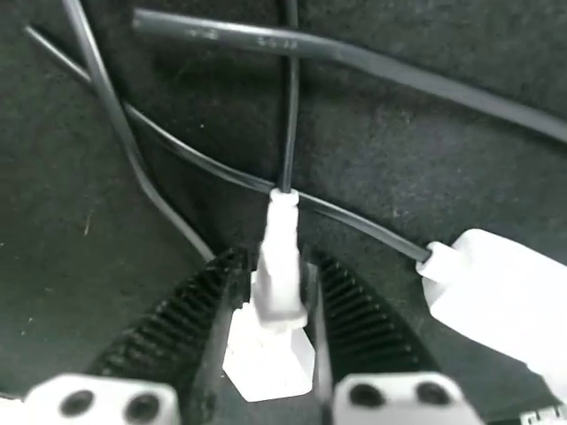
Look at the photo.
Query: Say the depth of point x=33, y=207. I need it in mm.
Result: 145mm.
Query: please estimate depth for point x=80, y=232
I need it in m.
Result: 0.149m.
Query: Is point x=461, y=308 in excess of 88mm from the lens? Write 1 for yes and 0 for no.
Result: 1
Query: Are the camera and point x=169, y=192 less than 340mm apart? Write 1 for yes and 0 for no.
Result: 1
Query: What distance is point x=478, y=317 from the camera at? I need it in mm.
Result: 129mm.
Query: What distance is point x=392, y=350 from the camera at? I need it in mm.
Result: 89mm.
